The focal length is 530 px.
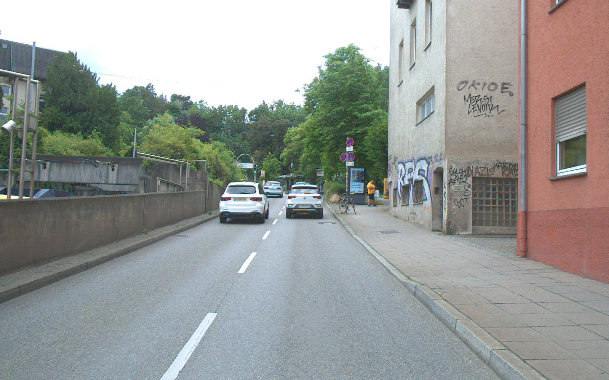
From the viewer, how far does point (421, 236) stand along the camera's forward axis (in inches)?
600

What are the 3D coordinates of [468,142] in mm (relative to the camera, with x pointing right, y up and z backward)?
(5005, 1388, -16092)

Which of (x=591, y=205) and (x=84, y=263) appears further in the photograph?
(x=84, y=263)

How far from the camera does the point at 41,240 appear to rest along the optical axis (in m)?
8.83

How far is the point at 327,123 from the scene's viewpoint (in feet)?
126

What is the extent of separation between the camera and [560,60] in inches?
363

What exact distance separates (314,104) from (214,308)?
4154 centimetres

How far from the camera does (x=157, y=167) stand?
82.4 ft

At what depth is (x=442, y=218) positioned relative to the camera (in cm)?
1721

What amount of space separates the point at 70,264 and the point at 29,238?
1.02 m

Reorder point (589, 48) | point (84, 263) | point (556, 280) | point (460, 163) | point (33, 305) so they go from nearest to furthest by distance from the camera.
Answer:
point (33, 305) < point (556, 280) < point (589, 48) < point (84, 263) < point (460, 163)

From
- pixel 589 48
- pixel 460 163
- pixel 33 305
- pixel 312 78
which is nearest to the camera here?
pixel 33 305

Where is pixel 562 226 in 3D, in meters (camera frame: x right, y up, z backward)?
(4.43, -0.60, -9.03)

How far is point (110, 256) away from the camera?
35.2 feet

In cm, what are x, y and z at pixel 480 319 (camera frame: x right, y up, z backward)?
(188, -133, -565)

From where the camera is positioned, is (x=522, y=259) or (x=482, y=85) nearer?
(x=522, y=259)

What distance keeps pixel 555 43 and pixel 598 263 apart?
391 centimetres

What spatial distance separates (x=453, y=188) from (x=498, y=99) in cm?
308

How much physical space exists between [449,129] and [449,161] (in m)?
1.03

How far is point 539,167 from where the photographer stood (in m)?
9.93

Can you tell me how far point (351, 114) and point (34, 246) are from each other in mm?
35079

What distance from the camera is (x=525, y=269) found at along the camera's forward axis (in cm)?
892

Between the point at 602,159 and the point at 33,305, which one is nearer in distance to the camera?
the point at 33,305
